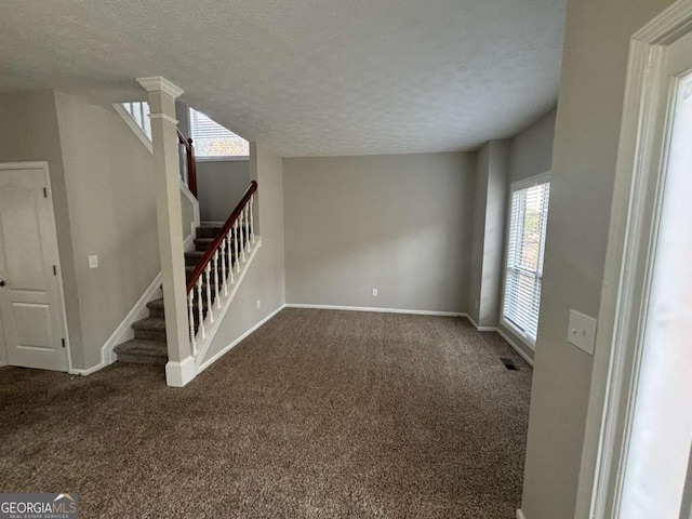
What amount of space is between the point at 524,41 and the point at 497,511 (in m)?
2.64

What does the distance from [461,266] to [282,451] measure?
145 inches

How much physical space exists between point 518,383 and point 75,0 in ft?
13.2

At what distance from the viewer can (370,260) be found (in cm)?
480

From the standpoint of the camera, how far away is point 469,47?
5.80 feet

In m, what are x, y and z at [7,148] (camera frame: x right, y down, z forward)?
(-3.11, -1.02, 2.60)

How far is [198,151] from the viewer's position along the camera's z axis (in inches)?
216

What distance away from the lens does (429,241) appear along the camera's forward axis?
4586 mm

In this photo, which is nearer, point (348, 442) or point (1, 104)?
point (348, 442)

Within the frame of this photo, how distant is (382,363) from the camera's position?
3039 mm

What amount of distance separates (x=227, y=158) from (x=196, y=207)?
1.27 metres

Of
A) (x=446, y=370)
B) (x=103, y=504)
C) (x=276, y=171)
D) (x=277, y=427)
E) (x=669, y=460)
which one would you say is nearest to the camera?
(x=669, y=460)

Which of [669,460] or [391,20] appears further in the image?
[391,20]

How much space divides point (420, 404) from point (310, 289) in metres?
3.04

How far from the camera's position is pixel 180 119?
546 cm

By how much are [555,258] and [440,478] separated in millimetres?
1397

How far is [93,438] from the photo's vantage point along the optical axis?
6.40 ft

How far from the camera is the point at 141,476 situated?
65.3 inches

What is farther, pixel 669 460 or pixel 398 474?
pixel 398 474

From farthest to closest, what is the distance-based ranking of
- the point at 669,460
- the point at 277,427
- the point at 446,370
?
the point at 446,370 > the point at 277,427 > the point at 669,460

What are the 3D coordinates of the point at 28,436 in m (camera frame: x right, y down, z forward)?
(-2.20, 1.23, 1.97)

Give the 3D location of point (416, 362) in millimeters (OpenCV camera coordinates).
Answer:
(767, 1118, 3074)

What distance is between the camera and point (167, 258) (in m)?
2.44
